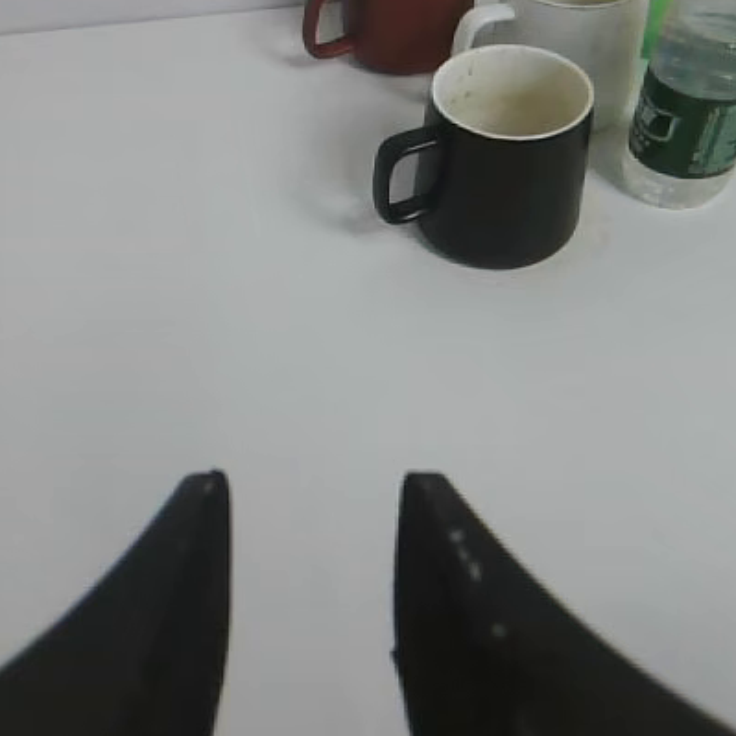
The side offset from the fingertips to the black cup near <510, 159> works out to 0.100 m to the right.
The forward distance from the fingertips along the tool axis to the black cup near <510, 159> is 0.329 m.
